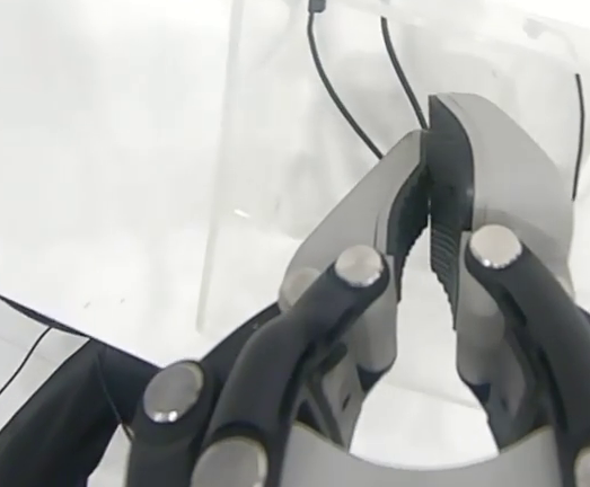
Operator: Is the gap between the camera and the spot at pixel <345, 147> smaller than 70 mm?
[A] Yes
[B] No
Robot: [B]
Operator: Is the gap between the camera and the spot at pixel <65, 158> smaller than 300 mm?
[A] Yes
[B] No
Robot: [A]
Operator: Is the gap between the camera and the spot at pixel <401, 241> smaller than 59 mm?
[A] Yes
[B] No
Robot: [B]
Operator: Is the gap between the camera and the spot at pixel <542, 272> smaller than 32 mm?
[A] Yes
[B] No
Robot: [B]
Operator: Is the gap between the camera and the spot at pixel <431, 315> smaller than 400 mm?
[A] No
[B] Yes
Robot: [B]
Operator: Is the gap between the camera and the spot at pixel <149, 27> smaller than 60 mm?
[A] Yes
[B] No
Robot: [B]
